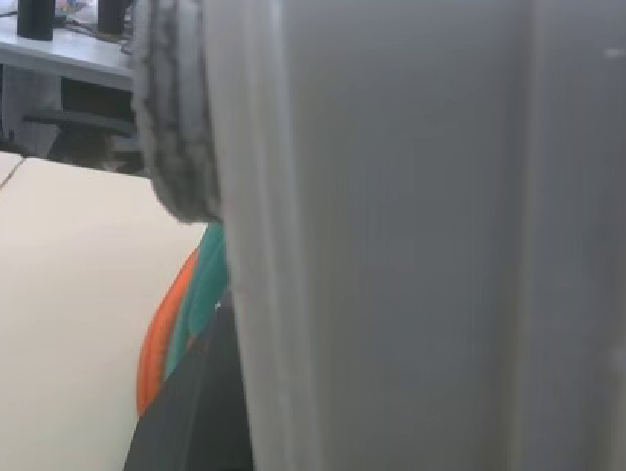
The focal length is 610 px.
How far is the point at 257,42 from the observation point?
0.06 meters

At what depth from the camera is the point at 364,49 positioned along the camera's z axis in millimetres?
56

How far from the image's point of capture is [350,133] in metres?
0.06

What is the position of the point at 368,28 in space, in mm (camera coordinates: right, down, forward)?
(5, -19, 56)

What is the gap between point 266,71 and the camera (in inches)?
2.21

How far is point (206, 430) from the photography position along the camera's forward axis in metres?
0.06

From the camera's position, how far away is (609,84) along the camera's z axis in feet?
0.18

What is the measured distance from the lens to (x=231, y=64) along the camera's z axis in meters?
0.06

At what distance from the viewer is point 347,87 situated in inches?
2.23

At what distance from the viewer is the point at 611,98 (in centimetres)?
5.6
